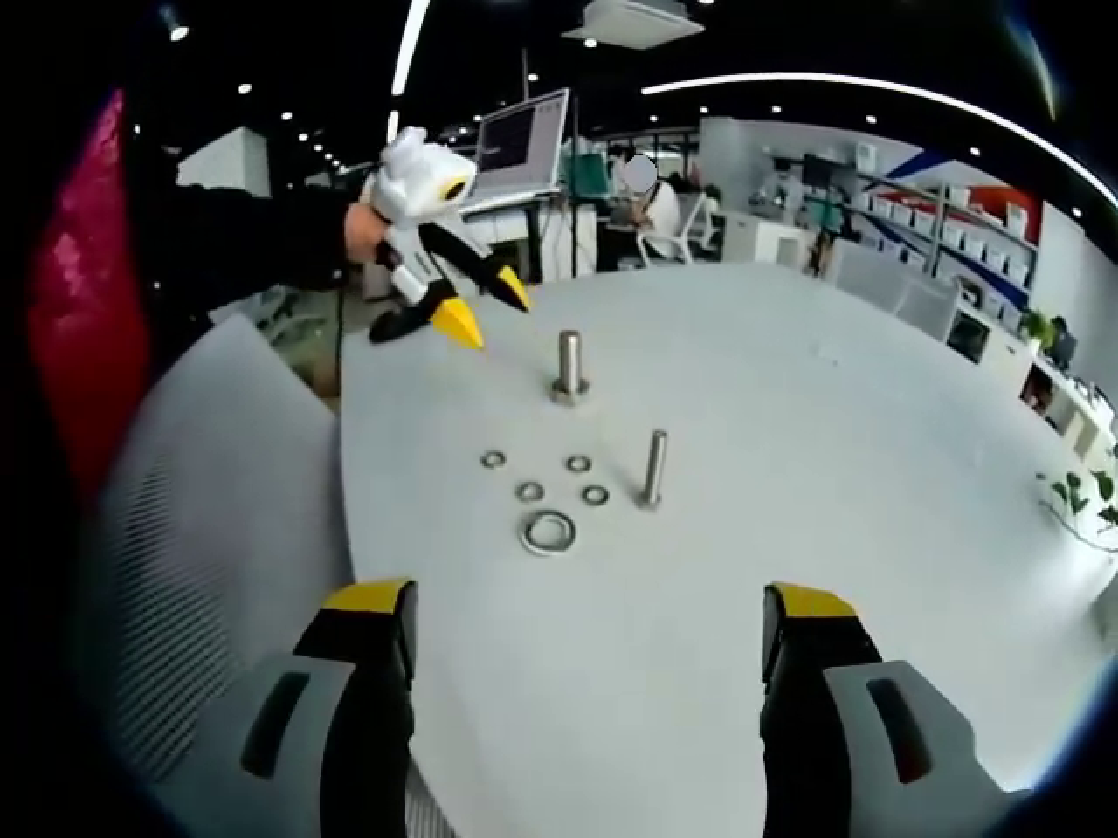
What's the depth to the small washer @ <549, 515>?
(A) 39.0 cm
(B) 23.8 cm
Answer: (B) 23.8 cm
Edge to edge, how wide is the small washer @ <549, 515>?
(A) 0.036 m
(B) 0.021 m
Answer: (A) 0.036 m
